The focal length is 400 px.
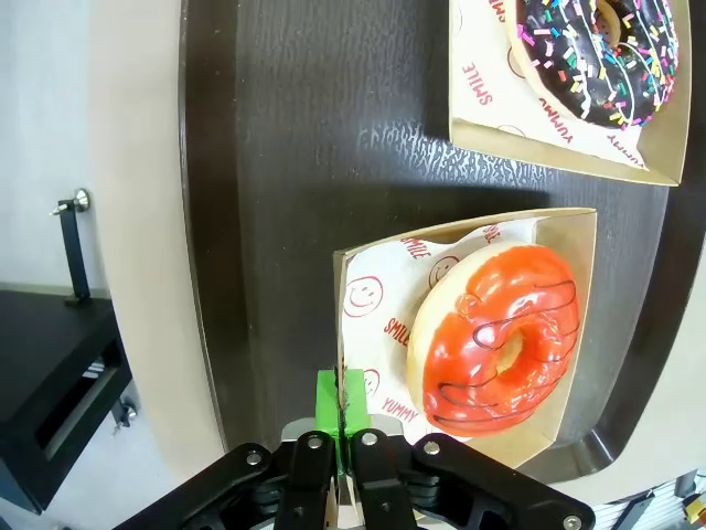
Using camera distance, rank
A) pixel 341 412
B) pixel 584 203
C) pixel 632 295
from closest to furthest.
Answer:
pixel 341 412 → pixel 584 203 → pixel 632 295

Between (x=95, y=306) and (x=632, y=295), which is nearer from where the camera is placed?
(x=632, y=295)

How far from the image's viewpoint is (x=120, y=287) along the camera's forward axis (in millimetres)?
210

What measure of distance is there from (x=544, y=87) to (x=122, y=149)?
0.207 meters

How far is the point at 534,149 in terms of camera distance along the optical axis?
15.8cm

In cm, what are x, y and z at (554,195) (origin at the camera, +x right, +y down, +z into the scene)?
(10.6, -3.9, 18.9)

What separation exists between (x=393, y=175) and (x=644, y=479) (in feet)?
1.352

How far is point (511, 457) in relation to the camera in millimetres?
193

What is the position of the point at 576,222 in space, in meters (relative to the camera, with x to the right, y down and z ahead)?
(0.108, -0.023, 0.171)

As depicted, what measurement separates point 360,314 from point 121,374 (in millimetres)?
1196

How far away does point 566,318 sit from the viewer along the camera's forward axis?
0.527 ft

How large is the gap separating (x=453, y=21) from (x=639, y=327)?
22.2cm

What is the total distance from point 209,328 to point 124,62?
5.81 inches

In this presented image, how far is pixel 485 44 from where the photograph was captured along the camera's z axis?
0.156 metres

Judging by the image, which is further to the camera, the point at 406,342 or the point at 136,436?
the point at 136,436

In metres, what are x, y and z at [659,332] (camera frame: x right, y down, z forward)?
(0.202, 0.041, 0.206)

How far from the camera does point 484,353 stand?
0.498 ft

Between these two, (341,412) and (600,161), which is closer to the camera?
(341,412)

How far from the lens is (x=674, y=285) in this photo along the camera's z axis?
19.3 centimetres

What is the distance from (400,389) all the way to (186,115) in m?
0.153

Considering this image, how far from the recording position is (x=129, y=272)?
0.207 m

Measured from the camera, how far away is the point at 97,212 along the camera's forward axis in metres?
0.193

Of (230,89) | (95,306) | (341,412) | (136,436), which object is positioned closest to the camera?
(341,412)
